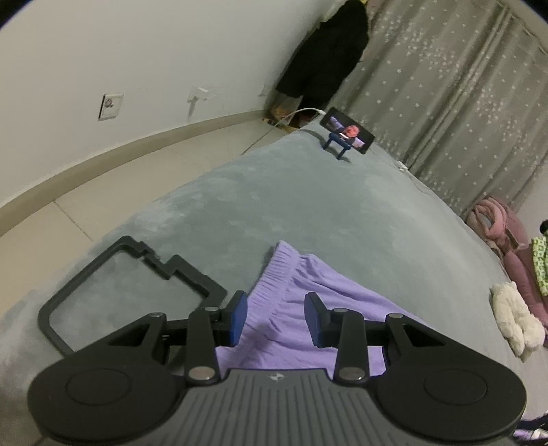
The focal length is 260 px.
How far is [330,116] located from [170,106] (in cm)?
72.0

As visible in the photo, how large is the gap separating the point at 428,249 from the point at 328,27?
1.878 meters

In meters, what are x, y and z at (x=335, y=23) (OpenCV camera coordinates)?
(0.458, -1.642, 1.406)

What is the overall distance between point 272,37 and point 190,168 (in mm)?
1043

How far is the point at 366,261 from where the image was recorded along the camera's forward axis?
0.350 metres

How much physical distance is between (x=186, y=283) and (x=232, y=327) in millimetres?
97

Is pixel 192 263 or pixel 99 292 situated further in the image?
pixel 192 263

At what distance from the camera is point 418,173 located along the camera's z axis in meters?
2.054

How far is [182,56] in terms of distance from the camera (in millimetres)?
785

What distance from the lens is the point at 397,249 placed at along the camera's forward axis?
0.442 m

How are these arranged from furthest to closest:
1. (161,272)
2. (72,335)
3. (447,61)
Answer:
(447,61) > (161,272) > (72,335)

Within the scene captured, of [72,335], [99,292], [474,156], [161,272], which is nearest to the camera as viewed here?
[72,335]

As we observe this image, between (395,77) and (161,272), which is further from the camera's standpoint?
(395,77)

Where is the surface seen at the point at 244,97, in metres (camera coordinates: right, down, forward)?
(-0.218, -0.953, 1.544)

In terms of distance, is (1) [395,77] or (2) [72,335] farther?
(1) [395,77]

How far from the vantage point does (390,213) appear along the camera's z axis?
565 mm

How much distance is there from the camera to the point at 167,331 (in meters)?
0.086

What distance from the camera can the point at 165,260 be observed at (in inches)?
7.29

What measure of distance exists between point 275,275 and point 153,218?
12.0 centimetres

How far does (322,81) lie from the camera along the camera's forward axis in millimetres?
1663

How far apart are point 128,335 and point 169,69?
1056 millimetres

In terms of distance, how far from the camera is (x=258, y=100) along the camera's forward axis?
70.40 inches

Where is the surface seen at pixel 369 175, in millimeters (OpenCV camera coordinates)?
(279, -187, 714)
